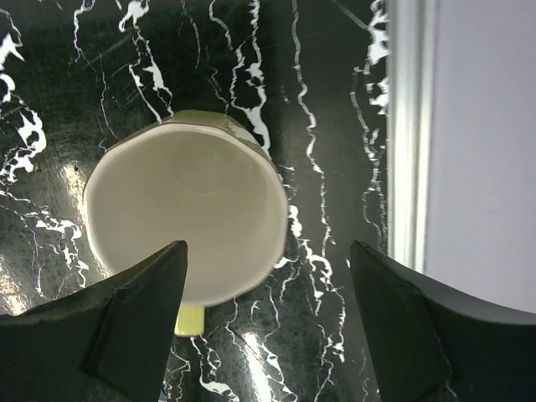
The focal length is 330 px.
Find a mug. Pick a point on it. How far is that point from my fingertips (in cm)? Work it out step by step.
Where the fingertips would meet: at (267, 247), depth ≈ 14.9 cm
Mug: at (193, 179), depth ≈ 23.9 cm
Forward = object depth - fingertip depth = 23.9 - 14.9 = 9.0 cm
Right of the fingertips ≈ -5.5 cm
Down from the fingertips ≈ -3.8 cm
Distance = √(forward² + right² + down²) = √(9.0² + (-5.5)² + (-3.8)²) = 11.2 cm
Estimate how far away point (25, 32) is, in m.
0.20
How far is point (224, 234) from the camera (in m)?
0.18
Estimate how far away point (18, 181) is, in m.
0.23
